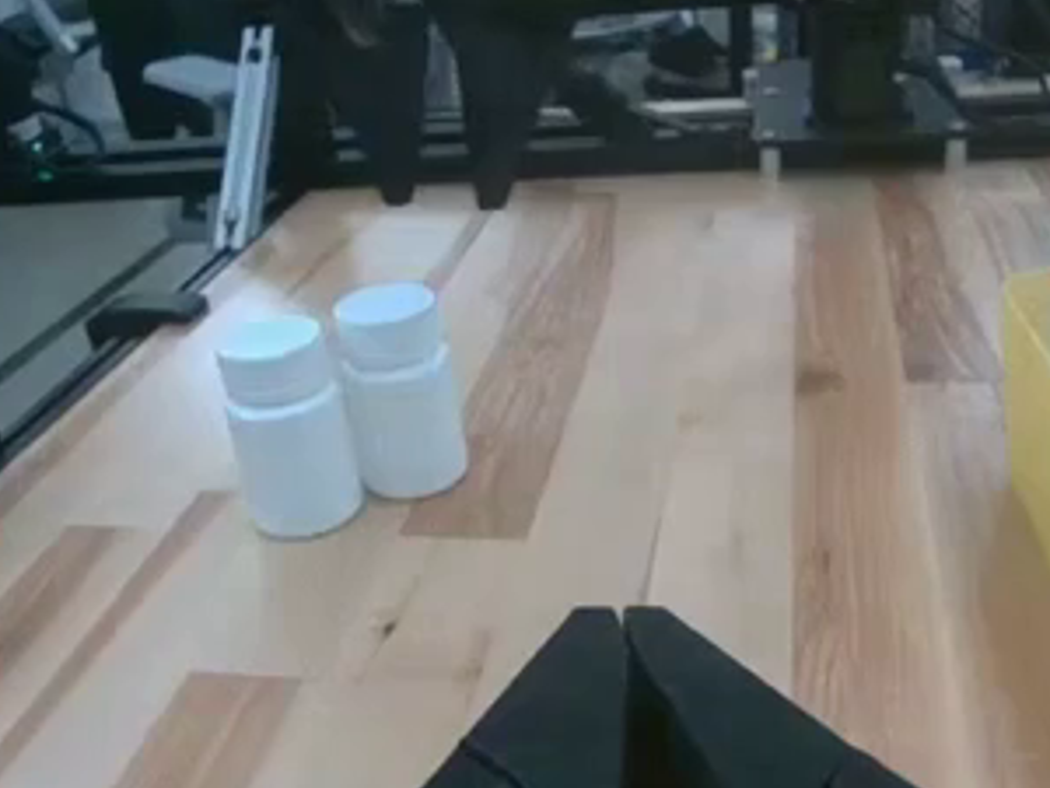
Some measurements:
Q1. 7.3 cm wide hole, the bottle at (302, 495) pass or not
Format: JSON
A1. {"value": true}

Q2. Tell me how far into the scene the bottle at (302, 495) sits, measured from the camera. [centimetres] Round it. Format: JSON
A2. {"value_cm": 39}

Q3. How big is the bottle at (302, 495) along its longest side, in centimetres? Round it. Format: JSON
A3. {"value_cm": 8}

